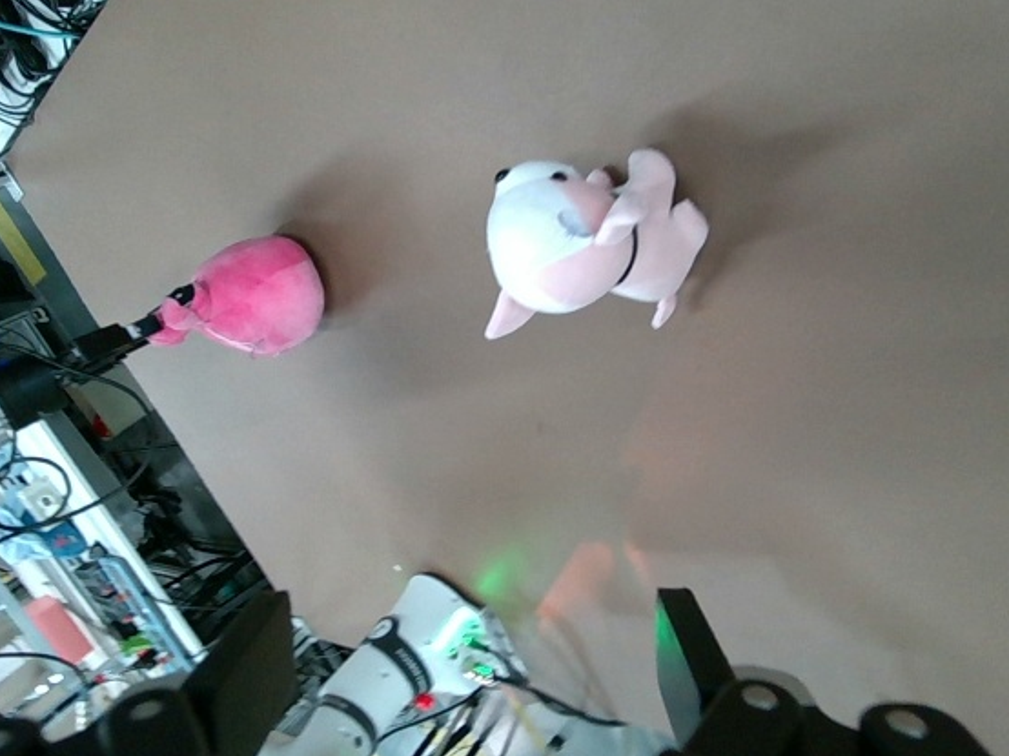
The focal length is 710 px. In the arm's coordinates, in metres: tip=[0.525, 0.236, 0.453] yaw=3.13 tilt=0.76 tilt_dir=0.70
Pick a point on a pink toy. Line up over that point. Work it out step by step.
Pink toy: pixel (574, 239)
Where the gripper would land: (890, 134)
Error right in the image ≈ -0.154 m
Error up in the image ≈ -0.059 m
Image right, in the arm's axes = (cos(yaw), sin(yaw)) = (cos(3.13), sin(3.13)) = (-1.000, 0.012)
Image up, in the arm's axes = (-sin(yaw), cos(yaw)) = (-0.012, -1.000)
Move = error right * image right + error up * image up = -0.154 * (-1.000, 0.012) + (-0.059) * (-0.012, -1.000) = (0.155, 0.057) m
Target = tip + move = (0.525, 0.236) + (0.155, 0.057) = (0.680, 0.293) m
Length of the move = sqrt(0.155^2 + 0.057^2) = 0.165 m
Lined up to begin with (within 0.02 m)? 0.165 >= 0.02, so no
